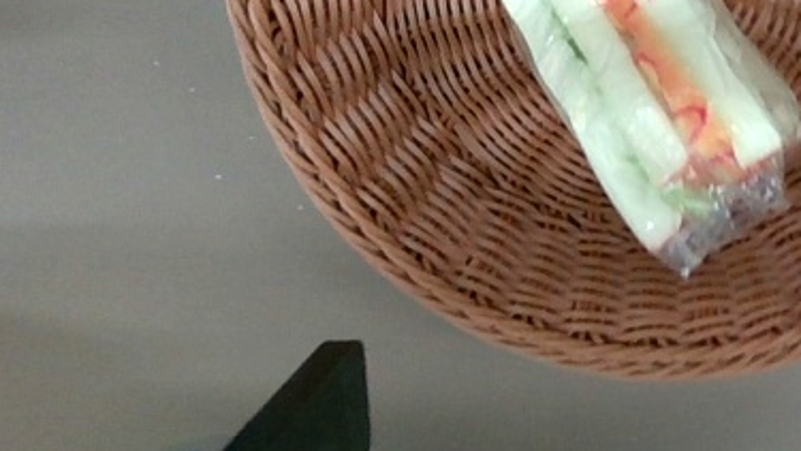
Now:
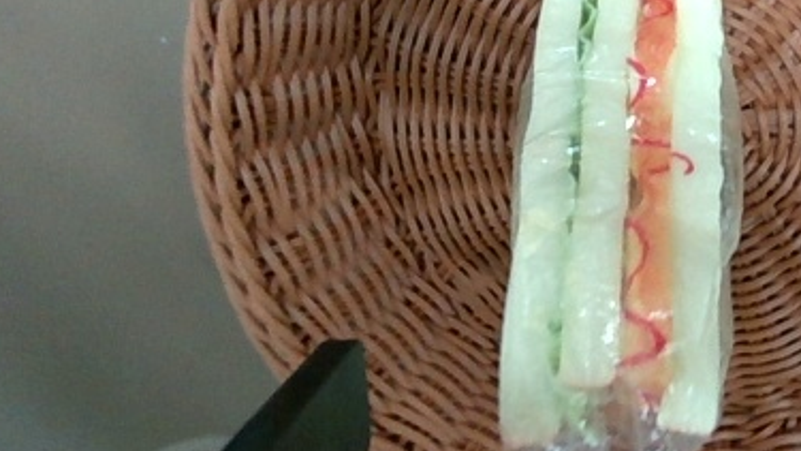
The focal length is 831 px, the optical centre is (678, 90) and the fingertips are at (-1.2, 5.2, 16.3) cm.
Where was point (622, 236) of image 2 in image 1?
[637, 70]
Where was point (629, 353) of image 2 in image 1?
[688, 135]
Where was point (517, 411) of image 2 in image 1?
[641, 223]
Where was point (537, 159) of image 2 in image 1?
[550, 66]
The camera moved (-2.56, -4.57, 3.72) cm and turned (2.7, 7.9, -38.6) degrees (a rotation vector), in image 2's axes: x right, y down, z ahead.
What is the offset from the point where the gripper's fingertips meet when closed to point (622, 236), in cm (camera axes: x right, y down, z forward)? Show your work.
In image 1: (637, 70)
Lens distortion: small
With the camera's turn undone = (637, 70) rotated by (-2.7, -7.9, 38.6) degrees = (538, 47)
Parallax in y = 47 - 236 = -189 px
Pixels from centre = 47 - 90 = -43 px
Depth = (focal length * move down - pixels from centre * move ahead) / parallax = (831 * (-4.57) - (-43) * 3.72) / (-189) = (-3797.67 - (-159.96)) / (-189) = -3637.71 / (-189) = 19.2 cm
Right of the camera = (x - centre x) * depth / focal length = (622 - 678) * 19.2 / 831 = -1.3 cm
Down from the camera = (y - centre y) * depth / focal length = (236 - 90) * 19.2 / 831 = 3.4 cm
Offset = (right, down, depth) - fingertips = (-1.3, 3.4, 19.2) - (-1.2, 5.2, 16.3) = (-0.1, -1.8, 2.9) cm
If I closed now, would that point be between the fingertips? no
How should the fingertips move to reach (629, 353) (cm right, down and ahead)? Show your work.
In image 1: (688, 135)
Lens distortion: small
With the camera's turn undone = (688, 135) rotated by (-2.7, -7.9, 38.6) degrees = (538, 131)
Parallax in y = 131 - 353 = -222 px
Pixels from centre = 131 - 90 = 41 px
Depth = (focal length * move down - pixels from centre * move ahead) / parallax = (831 * (-4.57) - 41 * 3.72) / (-222) = (-3797.67 - 152.52) / (-222) = -3950.19 / (-222) = 17.8 cm
Right of the camera = (x - centre x) * depth / focal length = (629 - 678) * 17.8 / 831 = -1.0 cm
Down from the camera = (y - centre y) * depth / focal length = (353 - 90) * 17.8 / 831 = 5.6 cm
Offset = (right, down, depth) - fingertips = (-1.0, 5.6, 17.8) - (-1.2, 5.2, 16.3) = (0.2, 0.4, 1.5) cm
If I closed now, would that point be between the fingertips? maybe
